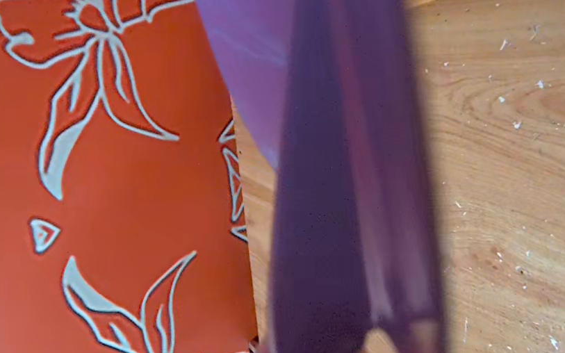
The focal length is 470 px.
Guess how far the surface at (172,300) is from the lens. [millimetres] 707 mm
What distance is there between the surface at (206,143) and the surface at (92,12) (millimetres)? 221 mm
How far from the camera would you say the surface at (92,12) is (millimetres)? 598 mm
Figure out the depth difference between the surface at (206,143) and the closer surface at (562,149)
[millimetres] 435 mm
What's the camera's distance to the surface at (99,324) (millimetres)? 658 mm
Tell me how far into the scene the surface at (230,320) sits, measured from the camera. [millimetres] 760 mm
